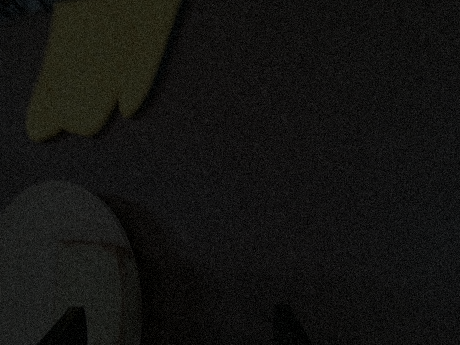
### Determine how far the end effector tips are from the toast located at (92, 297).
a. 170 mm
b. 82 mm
a

